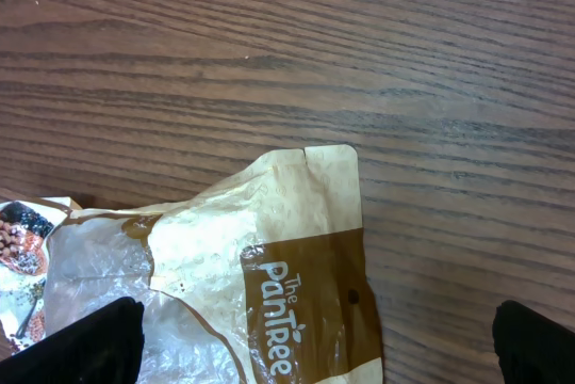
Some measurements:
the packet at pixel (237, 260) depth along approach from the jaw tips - 0.059 m
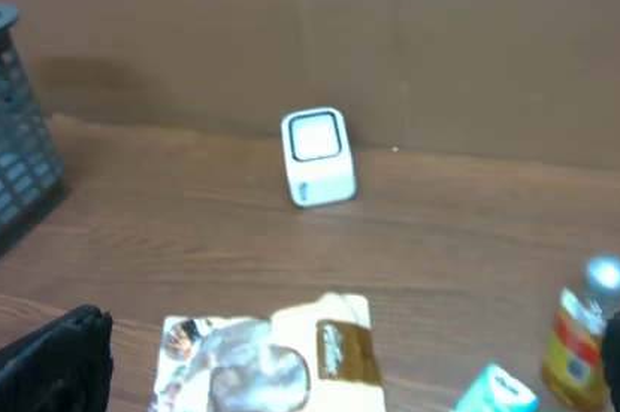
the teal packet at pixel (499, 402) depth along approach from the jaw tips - 0.227 m
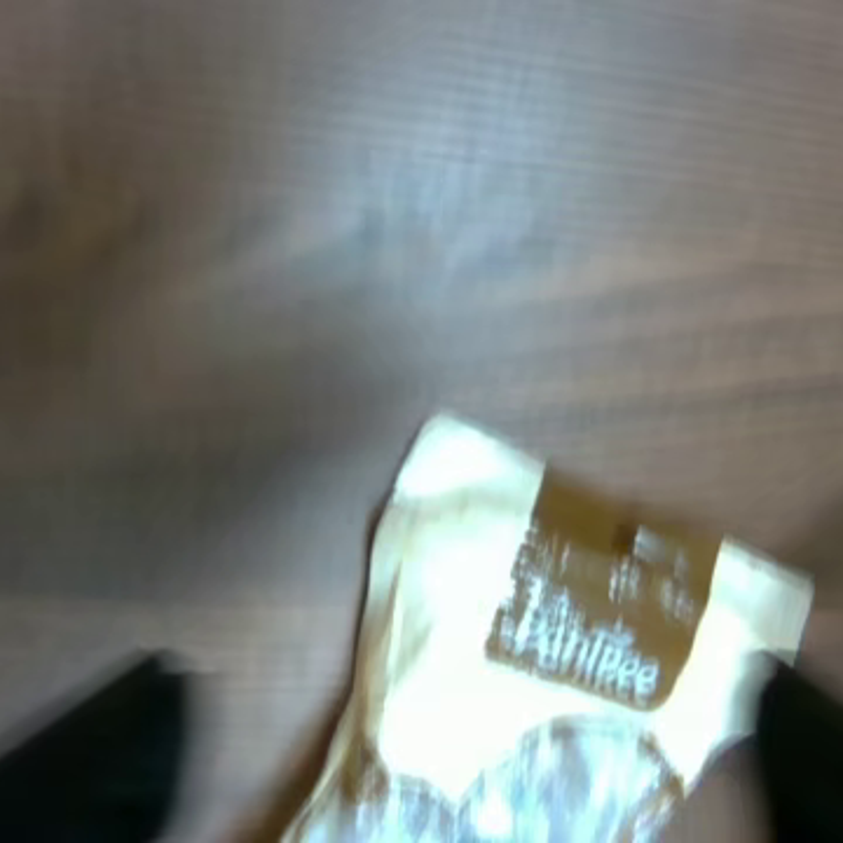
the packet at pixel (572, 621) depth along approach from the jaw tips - 0.120 m
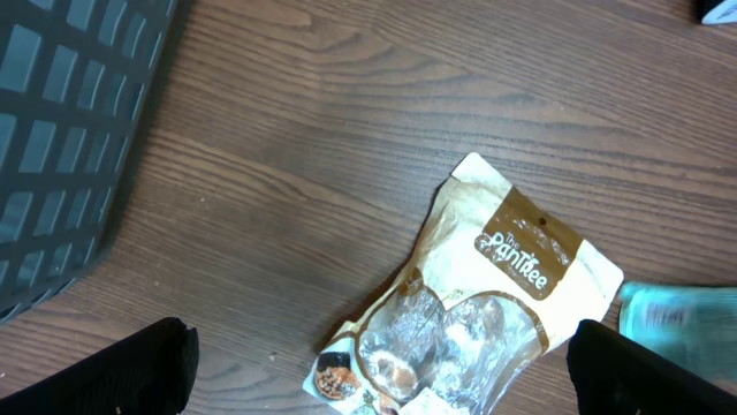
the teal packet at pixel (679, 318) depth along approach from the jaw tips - 0.161 m
